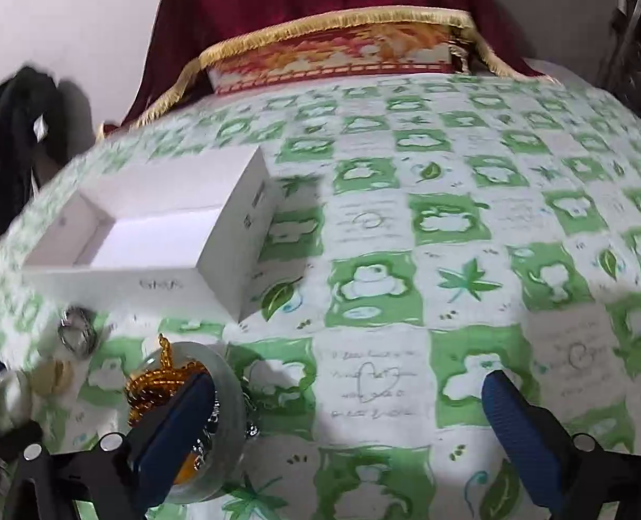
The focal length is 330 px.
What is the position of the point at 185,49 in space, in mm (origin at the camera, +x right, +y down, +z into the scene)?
(-247, -378, 452)

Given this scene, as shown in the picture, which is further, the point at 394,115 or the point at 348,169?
the point at 394,115

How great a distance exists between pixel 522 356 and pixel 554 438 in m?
0.061

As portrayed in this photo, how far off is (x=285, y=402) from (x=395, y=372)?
0.046 meters

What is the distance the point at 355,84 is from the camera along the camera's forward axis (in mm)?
375

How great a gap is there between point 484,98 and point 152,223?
354 millimetres

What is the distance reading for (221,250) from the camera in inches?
5.58

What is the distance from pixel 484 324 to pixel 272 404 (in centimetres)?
9.7

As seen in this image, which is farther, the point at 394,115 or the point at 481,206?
the point at 394,115

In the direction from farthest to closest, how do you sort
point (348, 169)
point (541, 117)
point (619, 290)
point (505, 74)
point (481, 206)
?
point (505, 74) > point (541, 117) > point (348, 169) > point (481, 206) > point (619, 290)

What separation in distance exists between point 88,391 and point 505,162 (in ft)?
1.032

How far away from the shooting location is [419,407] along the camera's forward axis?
0.109 m

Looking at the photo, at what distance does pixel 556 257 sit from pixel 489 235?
0.134 feet

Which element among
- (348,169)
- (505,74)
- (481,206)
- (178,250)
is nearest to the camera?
(481,206)

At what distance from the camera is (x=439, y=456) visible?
0.094 meters

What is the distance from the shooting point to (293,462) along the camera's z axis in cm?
10.4

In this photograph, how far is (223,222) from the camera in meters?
0.144

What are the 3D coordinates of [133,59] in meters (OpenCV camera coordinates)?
(-0.537, -0.573, 0.672)

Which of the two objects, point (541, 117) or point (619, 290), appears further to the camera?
point (541, 117)

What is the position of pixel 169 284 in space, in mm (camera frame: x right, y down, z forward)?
(-69, 10, 136)

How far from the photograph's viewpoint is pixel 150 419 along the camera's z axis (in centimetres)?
7.4

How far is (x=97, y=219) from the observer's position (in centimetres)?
25.0

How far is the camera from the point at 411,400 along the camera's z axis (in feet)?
0.366
